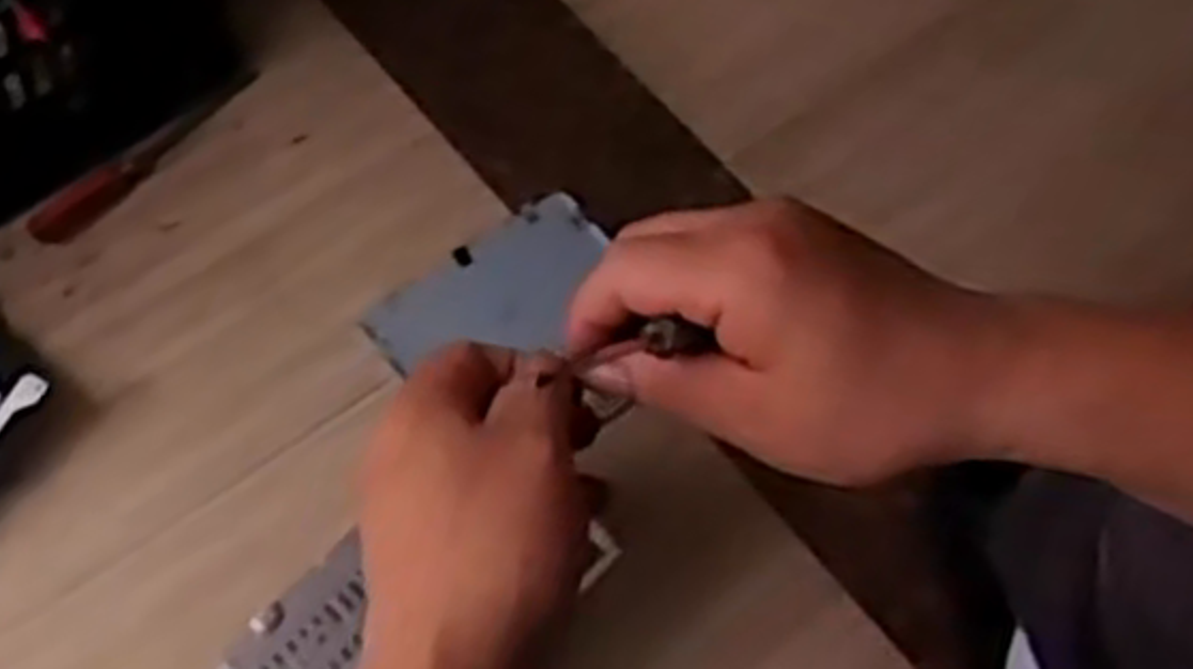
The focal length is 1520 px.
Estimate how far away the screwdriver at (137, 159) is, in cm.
105.3
